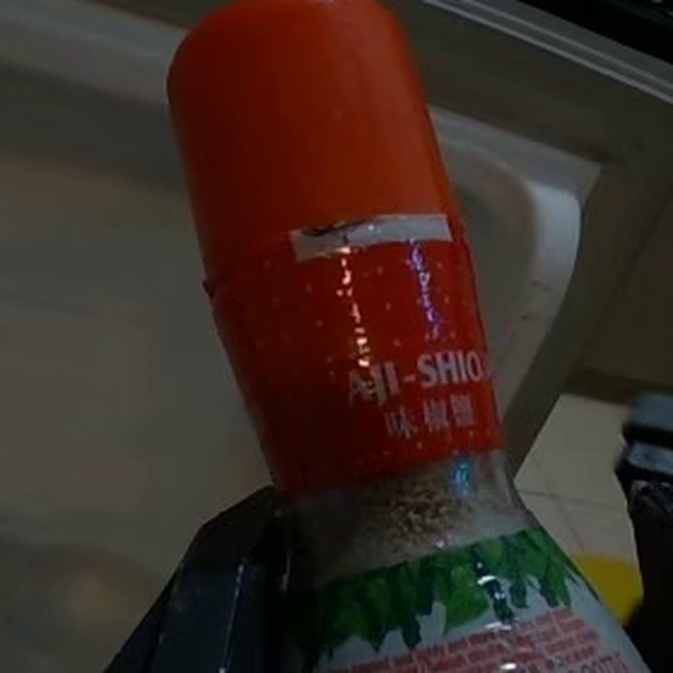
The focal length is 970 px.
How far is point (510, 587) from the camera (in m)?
0.082
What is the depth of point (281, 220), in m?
0.089
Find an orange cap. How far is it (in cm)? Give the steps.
Position in the image: (297, 92)
Edges: (181, 150), (420, 90)
Apparent size = √((420 − 181)² + (150 − 90)²) = 246 px
Actual size ≈ 2.4 cm
Distance from the camera = focal length × actual size / apparent size = 970 × 2.4 / 246 = 9.5 cm
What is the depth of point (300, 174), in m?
0.088
